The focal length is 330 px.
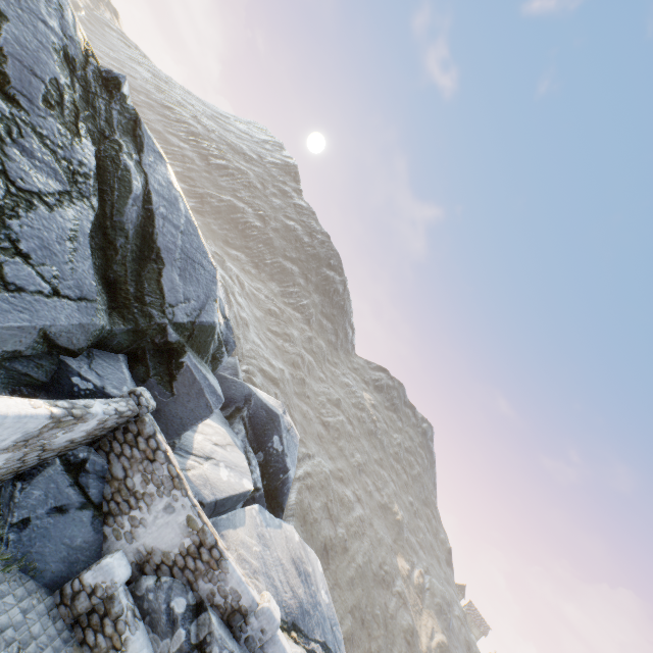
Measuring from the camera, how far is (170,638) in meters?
7.30

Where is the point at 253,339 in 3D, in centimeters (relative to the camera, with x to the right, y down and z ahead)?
(-1054, 184, 4716)

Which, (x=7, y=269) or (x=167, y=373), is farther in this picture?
(x=167, y=373)

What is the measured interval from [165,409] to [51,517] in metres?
4.03

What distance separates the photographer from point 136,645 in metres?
7.04

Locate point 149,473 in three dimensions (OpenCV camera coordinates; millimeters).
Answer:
(-4528, 3771, 8352)

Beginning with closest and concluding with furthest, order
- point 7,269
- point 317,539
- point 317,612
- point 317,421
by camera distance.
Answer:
1. point 7,269
2. point 317,612
3. point 317,539
4. point 317,421

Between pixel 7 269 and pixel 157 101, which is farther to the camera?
pixel 157 101

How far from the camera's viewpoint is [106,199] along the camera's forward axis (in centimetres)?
1002

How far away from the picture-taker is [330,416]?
60250 millimetres

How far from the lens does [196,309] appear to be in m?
12.3

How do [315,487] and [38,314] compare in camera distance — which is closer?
[38,314]

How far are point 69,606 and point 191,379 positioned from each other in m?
5.96

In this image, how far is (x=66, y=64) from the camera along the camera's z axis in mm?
9594

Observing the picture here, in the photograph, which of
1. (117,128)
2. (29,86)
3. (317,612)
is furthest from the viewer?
(317,612)

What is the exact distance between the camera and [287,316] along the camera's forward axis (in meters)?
70.4

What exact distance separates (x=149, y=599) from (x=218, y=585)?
154 centimetres

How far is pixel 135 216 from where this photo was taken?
10.6m

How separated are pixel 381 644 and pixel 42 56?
4896 centimetres

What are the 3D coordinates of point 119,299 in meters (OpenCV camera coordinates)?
(-6.39, -0.84, 10.10)

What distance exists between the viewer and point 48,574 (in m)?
7.03

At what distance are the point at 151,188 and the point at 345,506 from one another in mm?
44555

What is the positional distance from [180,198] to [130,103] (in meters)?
3.46
